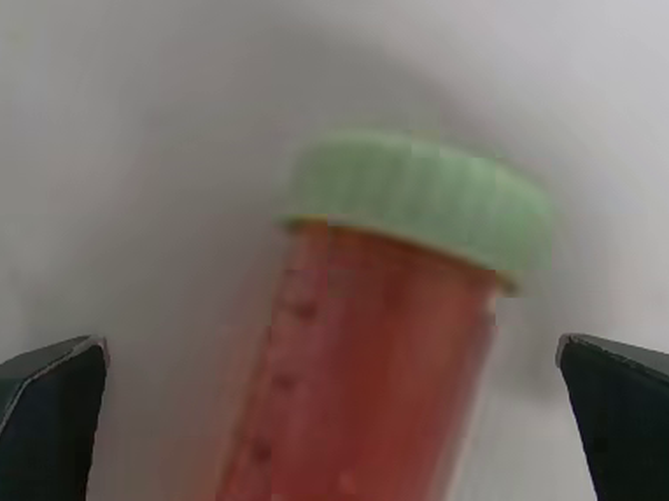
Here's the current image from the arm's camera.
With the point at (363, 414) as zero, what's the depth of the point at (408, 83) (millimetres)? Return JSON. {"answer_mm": 24}
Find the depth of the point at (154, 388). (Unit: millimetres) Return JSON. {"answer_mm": 97}
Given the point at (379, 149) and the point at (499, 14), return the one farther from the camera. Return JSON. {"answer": "point at (499, 14)"}
